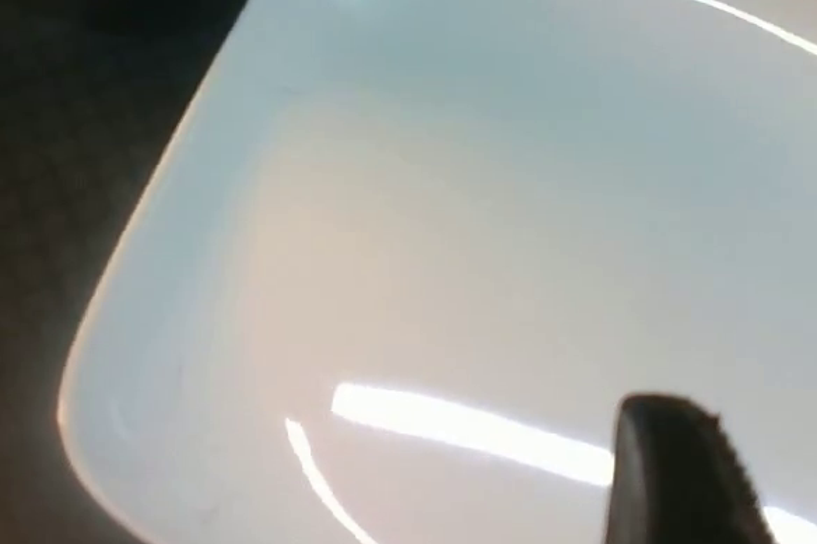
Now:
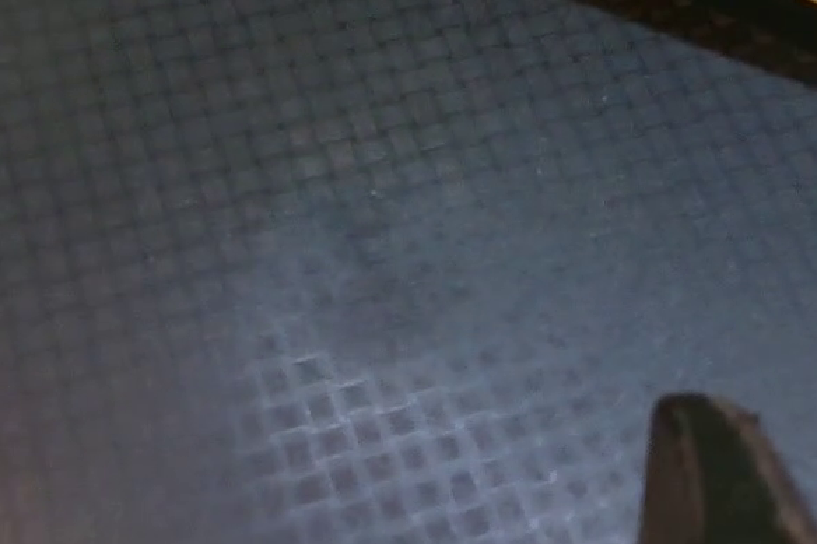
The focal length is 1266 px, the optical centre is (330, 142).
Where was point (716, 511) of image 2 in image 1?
on the gripper
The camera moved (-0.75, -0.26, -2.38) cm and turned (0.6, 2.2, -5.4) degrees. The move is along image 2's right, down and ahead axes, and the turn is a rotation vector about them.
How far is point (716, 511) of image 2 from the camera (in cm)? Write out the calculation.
In image 1: it moves with the camera, so can't triangulate
Estimated depth ≈ 9.7 cm
